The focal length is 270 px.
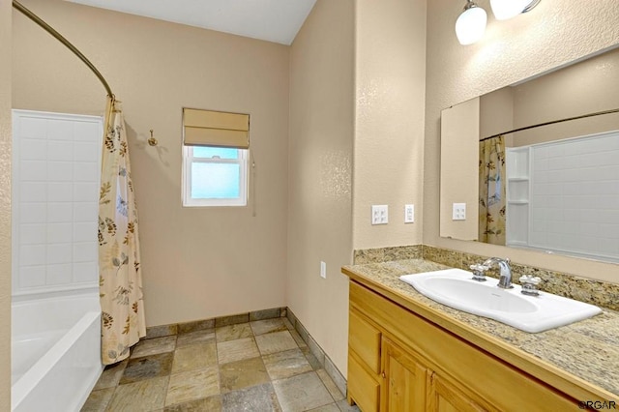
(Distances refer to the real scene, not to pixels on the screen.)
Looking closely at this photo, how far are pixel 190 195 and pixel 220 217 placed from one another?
1.14 ft

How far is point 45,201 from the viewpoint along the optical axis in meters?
2.18

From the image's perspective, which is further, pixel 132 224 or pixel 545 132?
pixel 132 224

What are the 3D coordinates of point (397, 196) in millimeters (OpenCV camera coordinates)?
(569, -60, 1779)

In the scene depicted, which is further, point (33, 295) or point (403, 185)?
point (33, 295)

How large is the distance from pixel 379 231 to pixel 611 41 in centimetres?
126

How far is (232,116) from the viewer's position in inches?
106

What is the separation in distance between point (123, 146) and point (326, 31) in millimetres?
1776

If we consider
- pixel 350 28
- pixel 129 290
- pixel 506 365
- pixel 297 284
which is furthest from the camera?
pixel 297 284

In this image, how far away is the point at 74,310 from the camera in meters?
2.21

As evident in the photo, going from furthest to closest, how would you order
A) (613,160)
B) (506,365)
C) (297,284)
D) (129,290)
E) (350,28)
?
(297,284)
(129,290)
(350,28)
(613,160)
(506,365)

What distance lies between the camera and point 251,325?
2713mm

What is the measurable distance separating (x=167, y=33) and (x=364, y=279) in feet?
8.92

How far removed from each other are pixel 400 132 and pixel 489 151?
0.52 metres

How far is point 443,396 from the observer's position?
38.9 inches

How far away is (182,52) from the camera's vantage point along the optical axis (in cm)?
253

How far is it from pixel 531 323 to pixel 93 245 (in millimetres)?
2906

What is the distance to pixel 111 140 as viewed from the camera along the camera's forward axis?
2.04 m

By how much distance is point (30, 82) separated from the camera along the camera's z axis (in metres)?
2.17

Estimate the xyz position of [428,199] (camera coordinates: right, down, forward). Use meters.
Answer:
(0.79, -0.04, 1.81)

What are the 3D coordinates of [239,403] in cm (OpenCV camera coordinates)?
(-43, 122, 169)

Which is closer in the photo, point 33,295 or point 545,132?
point 545,132

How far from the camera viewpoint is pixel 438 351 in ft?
3.32
